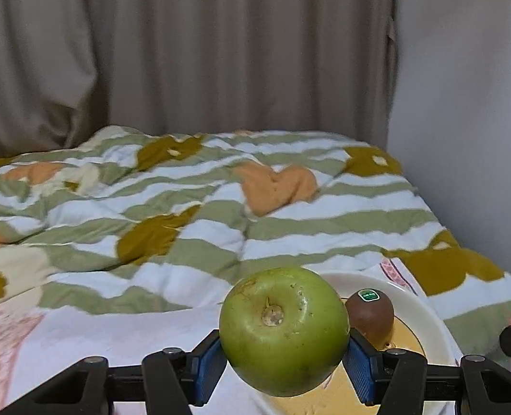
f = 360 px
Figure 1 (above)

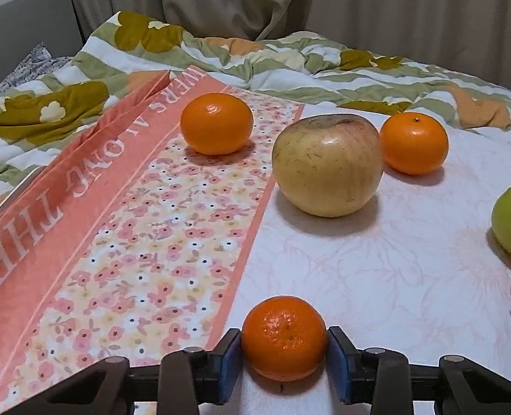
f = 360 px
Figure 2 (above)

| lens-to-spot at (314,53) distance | 1.081m |
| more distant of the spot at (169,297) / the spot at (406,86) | the spot at (406,86) |
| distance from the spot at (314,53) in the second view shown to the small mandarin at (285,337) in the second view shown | 1.114m |
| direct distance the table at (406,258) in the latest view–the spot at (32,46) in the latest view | 1.527m |
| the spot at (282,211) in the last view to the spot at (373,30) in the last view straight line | 1.355m |
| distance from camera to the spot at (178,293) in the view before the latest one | 0.602m |
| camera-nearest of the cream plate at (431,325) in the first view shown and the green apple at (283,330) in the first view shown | the green apple |
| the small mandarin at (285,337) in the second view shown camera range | 0.130m |
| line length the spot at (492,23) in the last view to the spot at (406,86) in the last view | 0.671m |
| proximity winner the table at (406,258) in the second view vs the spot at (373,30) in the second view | the table at (406,258) in the second view |
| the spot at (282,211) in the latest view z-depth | 0.242m |
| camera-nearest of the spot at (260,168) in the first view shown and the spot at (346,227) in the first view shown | the spot at (346,227) in the first view shown |
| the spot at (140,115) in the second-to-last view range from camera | 1.338m |
